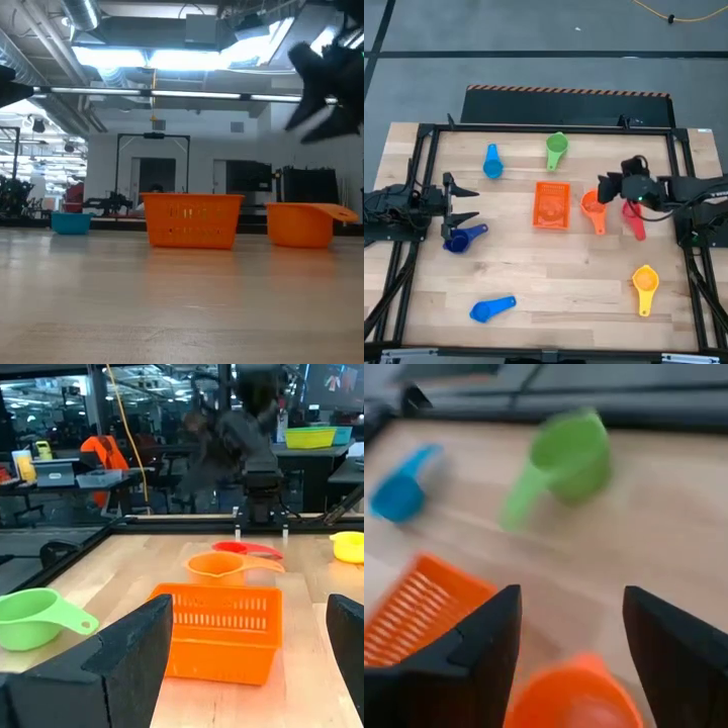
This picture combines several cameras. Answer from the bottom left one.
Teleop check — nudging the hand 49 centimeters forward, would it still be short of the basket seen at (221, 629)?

No.

